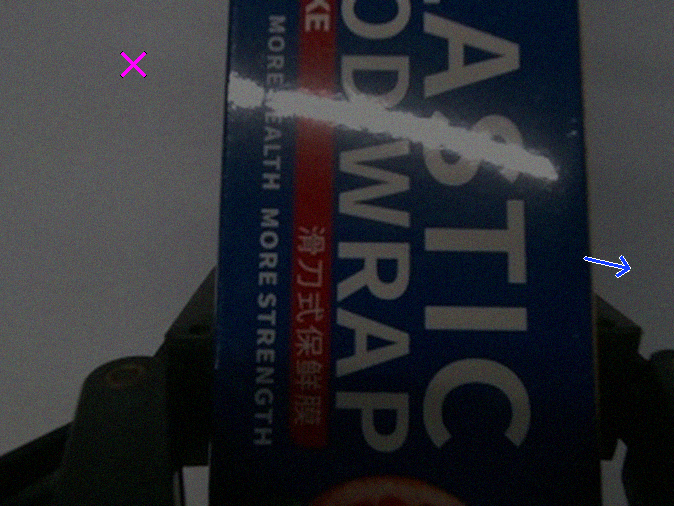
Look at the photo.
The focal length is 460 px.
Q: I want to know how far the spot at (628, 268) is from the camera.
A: 6.3 in
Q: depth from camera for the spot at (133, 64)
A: 6.6 in
